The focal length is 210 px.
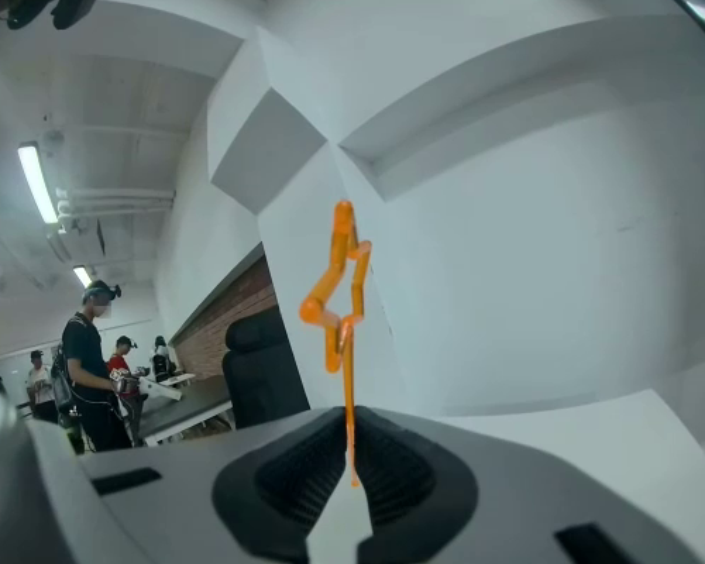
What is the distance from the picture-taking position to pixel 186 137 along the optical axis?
1613 millimetres

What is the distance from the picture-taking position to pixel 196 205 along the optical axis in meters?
1.409

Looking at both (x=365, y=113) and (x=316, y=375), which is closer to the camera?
(x=365, y=113)

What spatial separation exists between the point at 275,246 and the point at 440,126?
621 millimetres

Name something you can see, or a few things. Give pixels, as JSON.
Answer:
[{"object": "star", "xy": [333, 293]}, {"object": "stem", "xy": [350, 415]}]

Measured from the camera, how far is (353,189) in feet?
1.719

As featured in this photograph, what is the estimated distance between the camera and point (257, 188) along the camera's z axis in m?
0.657

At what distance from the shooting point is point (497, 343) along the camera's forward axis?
0.468 metres

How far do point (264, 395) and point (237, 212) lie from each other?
0.891 m

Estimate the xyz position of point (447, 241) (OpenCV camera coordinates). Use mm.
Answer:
(250, -109, 535)

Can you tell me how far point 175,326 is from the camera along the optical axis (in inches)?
100.19

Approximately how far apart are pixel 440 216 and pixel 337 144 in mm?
337

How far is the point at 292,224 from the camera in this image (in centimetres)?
62.8

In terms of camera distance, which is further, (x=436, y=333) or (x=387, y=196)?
(x=387, y=196)

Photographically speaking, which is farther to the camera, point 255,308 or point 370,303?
point 255,308

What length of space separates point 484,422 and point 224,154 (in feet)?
3.163

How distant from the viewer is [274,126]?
19.44 inches

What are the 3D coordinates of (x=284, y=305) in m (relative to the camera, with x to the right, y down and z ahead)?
(-0.232, 0.077, 0.696)
